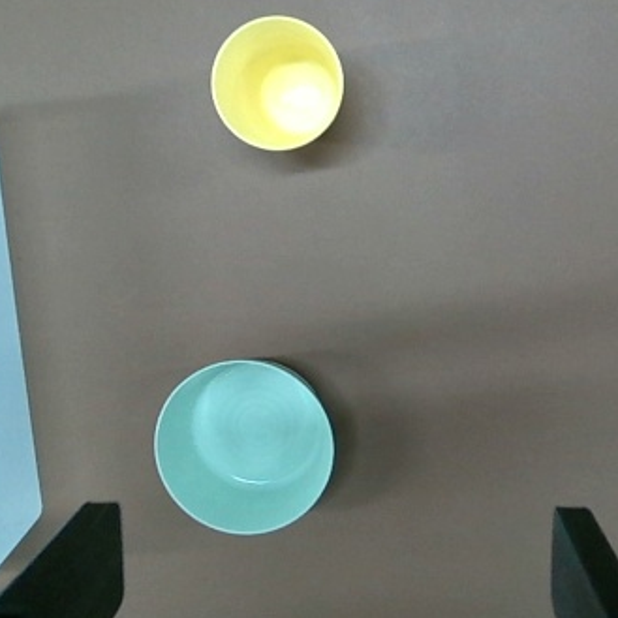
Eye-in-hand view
Along the gripper's pointing direction, the cup located at [278, 81] lies ahead of the fingertips by 330mm.
Along the gripper's pointing direction, the bowl located at [247, 448] lies ahead of the fingertips by 353mm.
The side-to-side move that centers the gripper on the cup located at [278, 81] is 62mm to the left.
